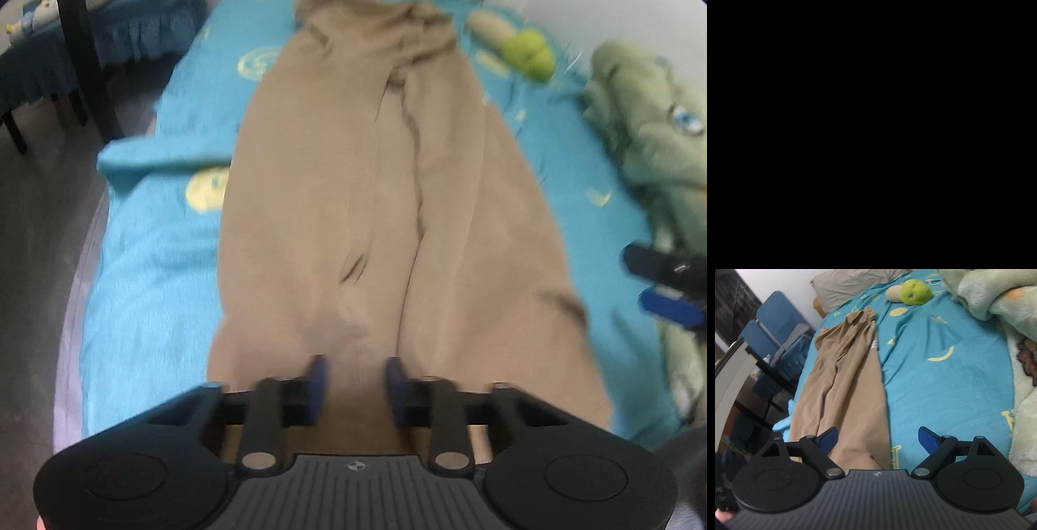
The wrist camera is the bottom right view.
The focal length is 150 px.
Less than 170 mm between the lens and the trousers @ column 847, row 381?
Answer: No
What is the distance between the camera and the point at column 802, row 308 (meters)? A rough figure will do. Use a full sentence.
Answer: From the viewpoint of this photo, the point at column 802, row 308 is 1.09 m away.
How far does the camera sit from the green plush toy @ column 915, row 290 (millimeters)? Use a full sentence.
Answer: The green plush toy @ column 915, row 290 sits 422 mm from the camera.
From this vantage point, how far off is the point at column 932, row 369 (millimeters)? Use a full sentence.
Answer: The depth of the point at column 932, row 369 is 253 mm.
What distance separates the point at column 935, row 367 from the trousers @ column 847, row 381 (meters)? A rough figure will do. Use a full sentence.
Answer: The point at column 935, row 367 and the trousers @ column 847, row 381 sit about 0.17 m from each other.
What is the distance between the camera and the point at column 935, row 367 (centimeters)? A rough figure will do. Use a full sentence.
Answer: The point at column 935, row 367 is at a depth of 25 cm.
